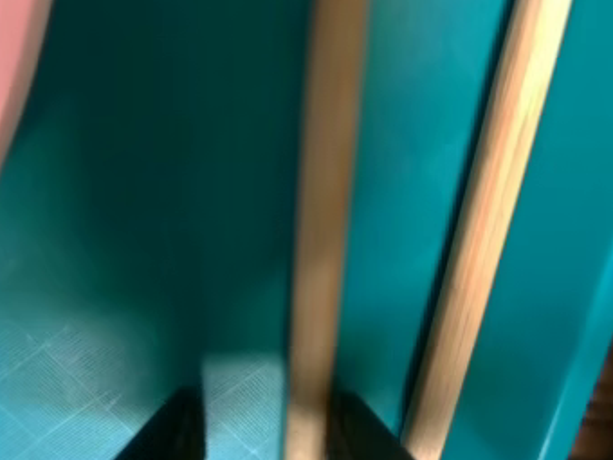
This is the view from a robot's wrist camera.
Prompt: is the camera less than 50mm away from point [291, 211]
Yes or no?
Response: no

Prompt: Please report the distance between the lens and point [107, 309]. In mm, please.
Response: About 92mm from the camera.

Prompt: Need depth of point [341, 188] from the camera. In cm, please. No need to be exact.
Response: Point [341, 188] sits about 9cm away.

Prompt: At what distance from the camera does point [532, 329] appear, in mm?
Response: Roughly 96mm.

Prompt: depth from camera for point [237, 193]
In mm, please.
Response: Around 87mm.

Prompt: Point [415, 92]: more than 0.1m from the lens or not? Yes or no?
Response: no

